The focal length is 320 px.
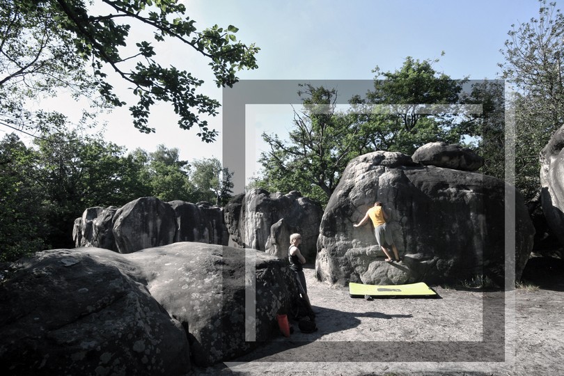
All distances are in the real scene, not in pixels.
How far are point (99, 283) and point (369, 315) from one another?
492 cm

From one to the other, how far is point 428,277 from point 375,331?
3.91m

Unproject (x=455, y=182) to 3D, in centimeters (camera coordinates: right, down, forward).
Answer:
(493, -17, 921)

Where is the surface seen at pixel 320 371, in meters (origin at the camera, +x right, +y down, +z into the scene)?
(0.51, 2.40, 4.23)

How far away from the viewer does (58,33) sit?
8.13 m

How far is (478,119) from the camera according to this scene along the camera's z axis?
22.3 m

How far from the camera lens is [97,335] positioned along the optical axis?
375 cm

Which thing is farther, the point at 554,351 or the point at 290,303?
the point at 290,303

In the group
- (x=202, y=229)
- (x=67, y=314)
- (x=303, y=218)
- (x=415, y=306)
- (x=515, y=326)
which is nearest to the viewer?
(x=67, y=314)

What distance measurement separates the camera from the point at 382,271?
8977 mm

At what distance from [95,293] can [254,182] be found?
860 inches

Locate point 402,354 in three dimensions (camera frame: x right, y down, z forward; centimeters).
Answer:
(175, 241, 470)

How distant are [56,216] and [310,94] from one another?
22.2 meters

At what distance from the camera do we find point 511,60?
1464cm

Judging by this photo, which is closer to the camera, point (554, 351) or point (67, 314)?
point (67, 314)

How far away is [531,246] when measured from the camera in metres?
8.76

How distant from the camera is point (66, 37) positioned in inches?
299

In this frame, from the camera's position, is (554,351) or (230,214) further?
(230,214)

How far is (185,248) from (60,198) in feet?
85.0

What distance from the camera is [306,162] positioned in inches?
891

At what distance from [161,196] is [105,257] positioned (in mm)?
33584

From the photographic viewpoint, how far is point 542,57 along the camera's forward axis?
13.6 m

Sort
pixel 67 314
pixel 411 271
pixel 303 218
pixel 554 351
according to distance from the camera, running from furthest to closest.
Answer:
1. pixel 303 218
2. pixel 411 271
3. pixel 554 351
4. pixel 67 314
